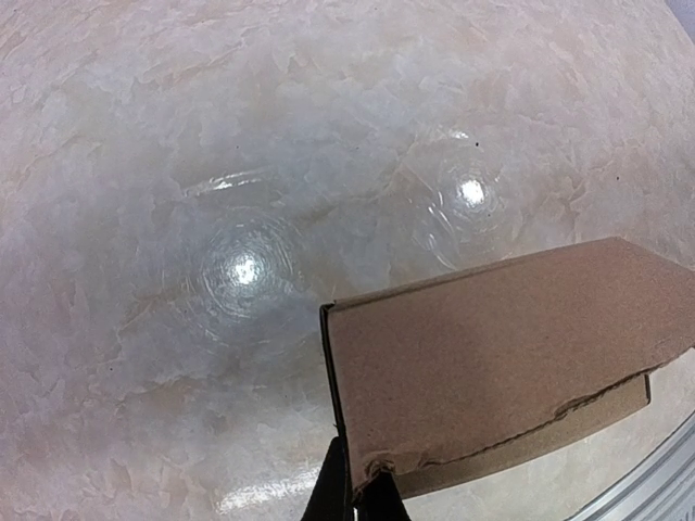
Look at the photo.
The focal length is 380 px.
[request] With the spot at pixel (144, 455) as zero, what's the depth of the spot at pixel (540, 232)? Roughly is fine.
[reply] Something like 0.05 metres.
[request] What's the distance from my viewpoint to the spot at pixel (308, 159)? Roughly is fine.
[reply] The spot at pixel (308, 159) sits about 0.22 metres away.
[request] depth of the spot at pixel (580, 41)
Roughly is fine.
[reply] 0.26 metres from the camera.
[request] Looking at this photo, what's the depth of the spot at pixel (317, 151)? Roughly is fine.
[reply] Its depth is about 0.22 metres.
[request] I'd like to know the distance between the spot at pixel (317, 63) and the spot at pixel (317, 151). Roughly is fine.
[reply] Straight line: 0.07 metres.
[request] Compute the depth of the spot at pixel (463, 41) in camera coordinates. Roughly is fine.
[reply] That's 0.25 metres.
[request] what is distance of the spot at pixel (317, 63) to the camera
Roughly is fine.
[reply] Around 0.23 metres.
[request] What is the direct line distance between the spot at pixel (580, 41) and the spot at pixel (308, 159)? Roughly is fine.
[reply] My estimate is 0.28 metres.
